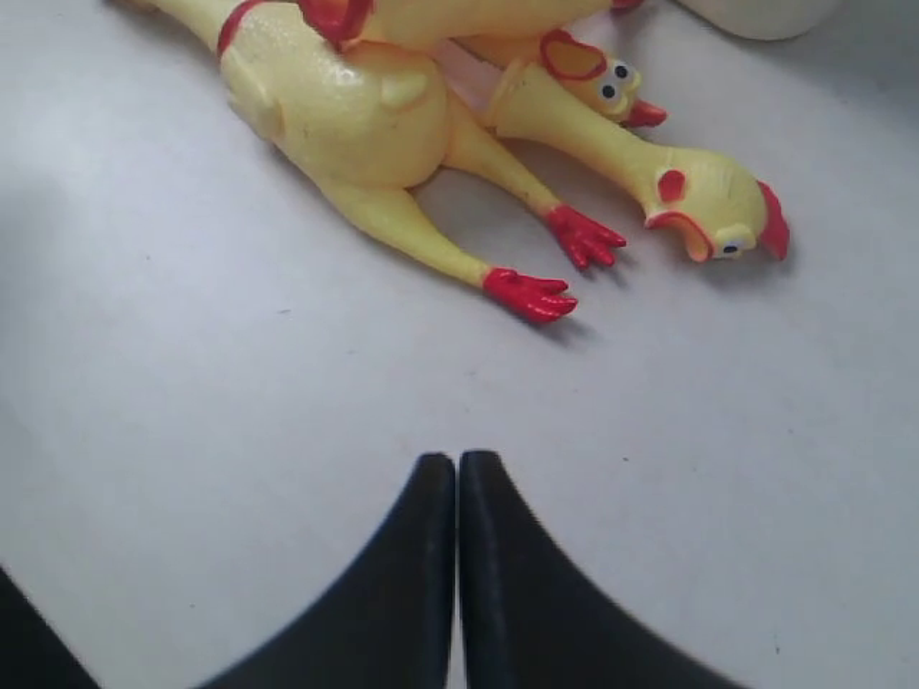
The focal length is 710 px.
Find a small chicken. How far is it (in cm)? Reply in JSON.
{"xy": [368, 121], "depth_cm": 31.9}
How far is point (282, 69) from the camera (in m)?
0.339
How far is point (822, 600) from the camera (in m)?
0.304
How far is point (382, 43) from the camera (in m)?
0.317
